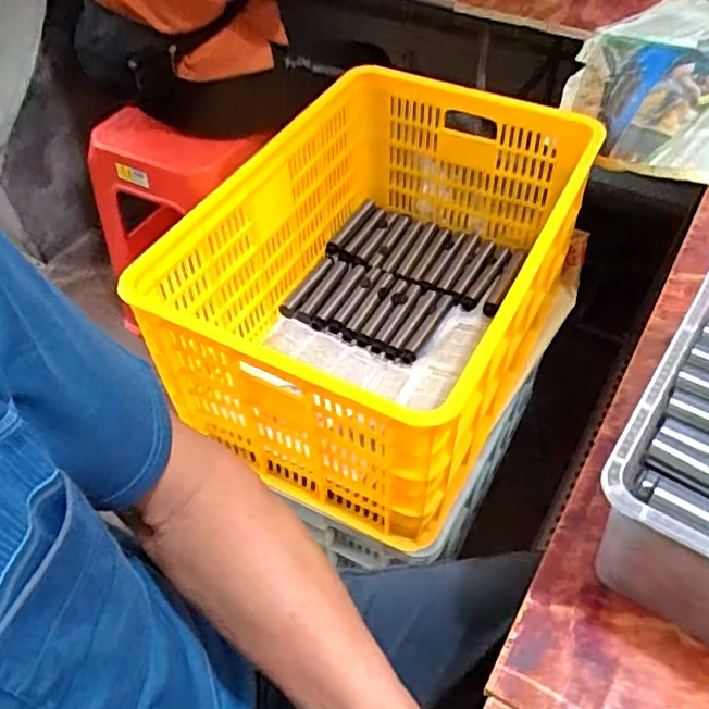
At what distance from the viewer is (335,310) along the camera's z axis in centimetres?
109.1

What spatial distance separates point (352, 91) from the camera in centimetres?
104.6

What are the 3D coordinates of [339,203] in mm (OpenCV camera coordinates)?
(-25, -268, 1172)

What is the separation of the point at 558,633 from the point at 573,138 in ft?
2.515

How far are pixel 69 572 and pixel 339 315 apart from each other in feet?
2.726

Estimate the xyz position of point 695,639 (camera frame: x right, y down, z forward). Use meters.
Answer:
(0.233, 0.195, 0.431)

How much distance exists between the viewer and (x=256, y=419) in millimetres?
806

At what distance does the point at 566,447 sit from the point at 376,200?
65.1 cm

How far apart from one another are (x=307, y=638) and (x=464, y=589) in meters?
0.270

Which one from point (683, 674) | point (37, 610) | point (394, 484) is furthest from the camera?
point (394, 484)

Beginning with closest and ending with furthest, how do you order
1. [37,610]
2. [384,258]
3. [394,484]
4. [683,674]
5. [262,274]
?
[37,610]
[683,674]
[394,484]
[262,274]
[384,258]

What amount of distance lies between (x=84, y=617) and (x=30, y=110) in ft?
5.291

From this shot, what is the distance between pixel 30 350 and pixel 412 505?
0.545m

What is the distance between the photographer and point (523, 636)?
1.441ft

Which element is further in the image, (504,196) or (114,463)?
(504,196)

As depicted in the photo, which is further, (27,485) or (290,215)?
(290,215)

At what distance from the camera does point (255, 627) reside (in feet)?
1.227

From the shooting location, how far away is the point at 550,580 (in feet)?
1.510

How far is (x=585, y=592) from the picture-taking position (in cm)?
45.6

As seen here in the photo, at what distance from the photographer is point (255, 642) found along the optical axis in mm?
376

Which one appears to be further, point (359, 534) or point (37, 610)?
point (359, 534)

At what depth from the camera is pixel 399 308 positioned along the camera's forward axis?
3.519 feet

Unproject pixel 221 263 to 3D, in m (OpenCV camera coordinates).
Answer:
(-0.182, -0.124, 0.904)
